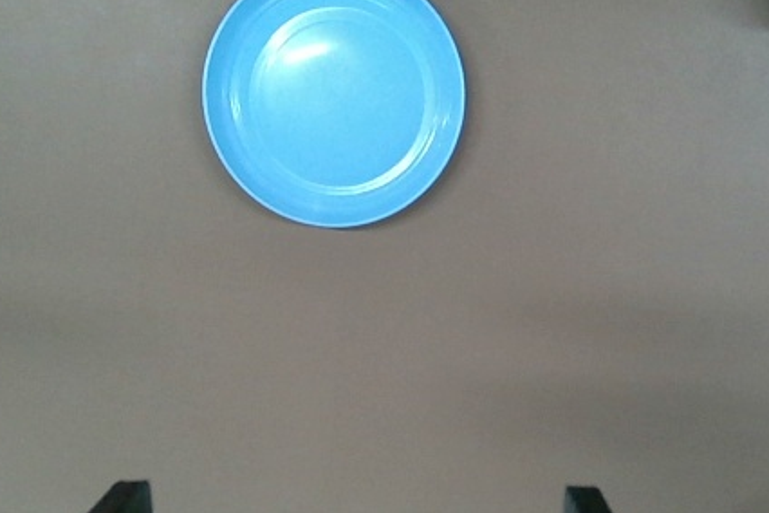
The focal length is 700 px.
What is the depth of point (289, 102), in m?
0.544
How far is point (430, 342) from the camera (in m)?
0.583
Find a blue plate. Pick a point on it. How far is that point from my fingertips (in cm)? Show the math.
Where the fingertips would meet: pixel (364, 503), depth ≈ 16.4 cm
Blue plate: pixel (331, 87), depth ≈ 54.2 cm
Forward = object depth − fingertip depth = 54.2 − 16.4 = 37.8 cm
Right of the fingertips ≈ -5.1 cm
Down from the fingertips ≈ -18.5 cm
Distance = √(forward² + right² + down²) = √(37.8² + (-5.1)² + (-18.5)²) = 42.4 cm
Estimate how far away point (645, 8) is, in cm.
53.8
